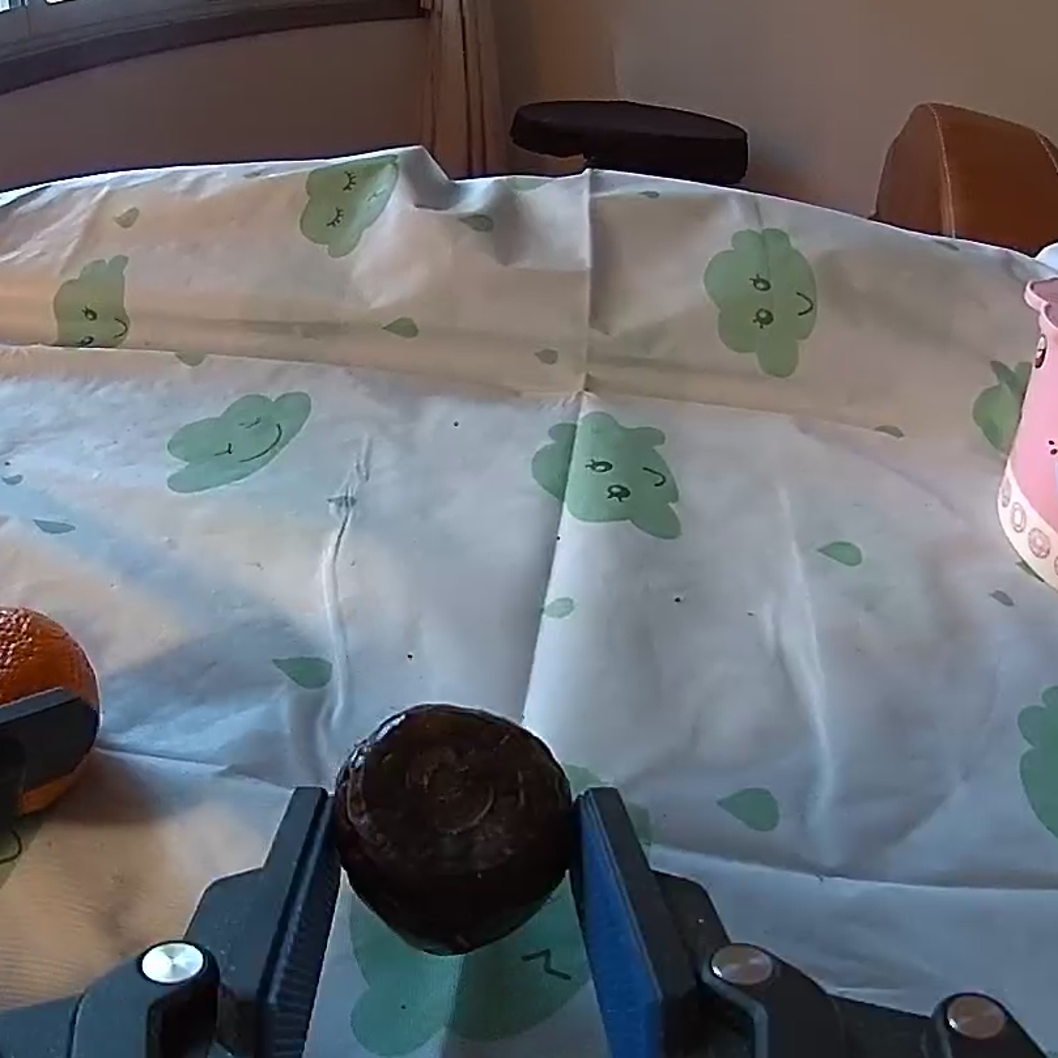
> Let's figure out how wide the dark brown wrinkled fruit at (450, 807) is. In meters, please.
0.035
